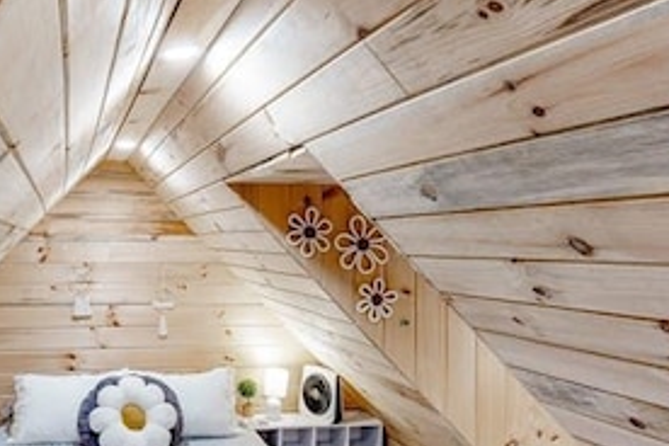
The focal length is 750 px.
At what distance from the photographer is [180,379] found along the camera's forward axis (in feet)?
12.8

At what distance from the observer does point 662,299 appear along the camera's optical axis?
124cm

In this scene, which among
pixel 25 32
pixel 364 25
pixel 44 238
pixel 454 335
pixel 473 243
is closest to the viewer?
pixel 25 32

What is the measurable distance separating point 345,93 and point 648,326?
620mm

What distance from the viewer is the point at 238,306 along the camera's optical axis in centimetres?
452

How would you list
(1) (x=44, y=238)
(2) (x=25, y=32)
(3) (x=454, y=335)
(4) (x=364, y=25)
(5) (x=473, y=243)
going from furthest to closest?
(1) (x=44, y=238) → (3) (x=454, y=335) → (5) (x=473, y=243) → (4) (x=364, y=25) → (2) (x=25, y=32)

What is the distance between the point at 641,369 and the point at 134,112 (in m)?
1.68

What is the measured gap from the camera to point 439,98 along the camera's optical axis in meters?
1.18

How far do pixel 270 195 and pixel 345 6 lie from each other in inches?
78.6

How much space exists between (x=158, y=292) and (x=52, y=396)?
93 centimetres

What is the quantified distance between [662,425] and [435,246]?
551 mm

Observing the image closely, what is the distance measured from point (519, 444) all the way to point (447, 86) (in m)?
2.52

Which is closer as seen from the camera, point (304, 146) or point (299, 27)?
point (299, 27)

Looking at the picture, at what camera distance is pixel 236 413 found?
169 inches

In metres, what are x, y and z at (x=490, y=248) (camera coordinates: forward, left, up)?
(1.51, -0.28, -0.05)

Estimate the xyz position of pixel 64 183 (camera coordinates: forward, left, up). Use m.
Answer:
(2.82, 1.06, 0.16)

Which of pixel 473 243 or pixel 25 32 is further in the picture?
pixel 473 243

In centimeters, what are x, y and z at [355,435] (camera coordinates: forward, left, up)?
(456, -9, -126)

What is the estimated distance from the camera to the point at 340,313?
3335 mm

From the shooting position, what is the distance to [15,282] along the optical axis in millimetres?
4037

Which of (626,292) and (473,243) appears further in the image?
(473,243)

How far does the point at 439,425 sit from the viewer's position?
3.50m

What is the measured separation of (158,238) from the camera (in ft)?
14.3
